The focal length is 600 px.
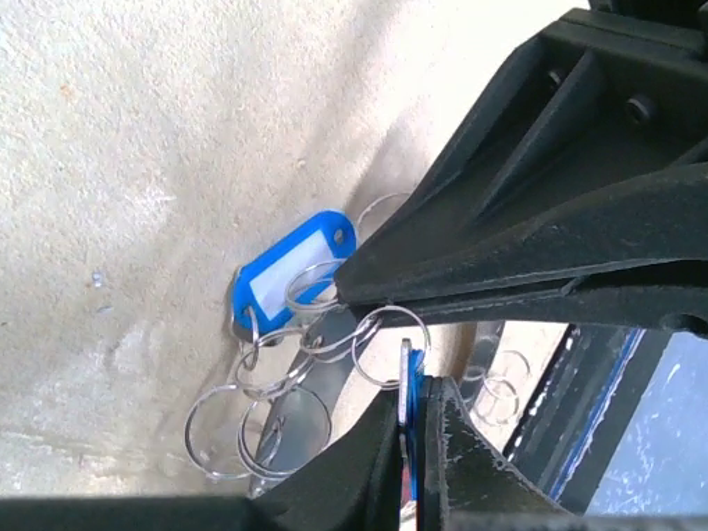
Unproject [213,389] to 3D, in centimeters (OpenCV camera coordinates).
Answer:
(-4.1, 3.7, 18.5)

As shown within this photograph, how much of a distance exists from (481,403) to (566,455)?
0.311ft

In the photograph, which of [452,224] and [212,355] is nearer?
[452,224]

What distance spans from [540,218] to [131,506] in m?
0.088

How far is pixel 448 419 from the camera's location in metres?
0.112

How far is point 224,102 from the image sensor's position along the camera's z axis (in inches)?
6.64

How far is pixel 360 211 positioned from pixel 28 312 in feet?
0.320

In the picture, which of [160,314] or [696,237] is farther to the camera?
[160,314]

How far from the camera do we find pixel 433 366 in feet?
0.809

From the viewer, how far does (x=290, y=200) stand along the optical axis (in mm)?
187

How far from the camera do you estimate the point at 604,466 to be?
0.361 metres

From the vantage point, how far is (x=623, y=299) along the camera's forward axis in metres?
0.111

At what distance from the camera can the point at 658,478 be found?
43.0 cm

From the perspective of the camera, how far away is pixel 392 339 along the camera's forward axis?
0.227 metres

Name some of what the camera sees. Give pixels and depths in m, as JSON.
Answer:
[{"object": "white label", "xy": [291, 271], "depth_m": 0.190}, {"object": "thin blue-headed key", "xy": [413, 374], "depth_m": 0.128}]

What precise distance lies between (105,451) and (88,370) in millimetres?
24

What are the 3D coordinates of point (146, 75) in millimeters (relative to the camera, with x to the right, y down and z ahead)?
(-49, -46, 156)

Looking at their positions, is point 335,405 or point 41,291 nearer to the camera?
point 41,291
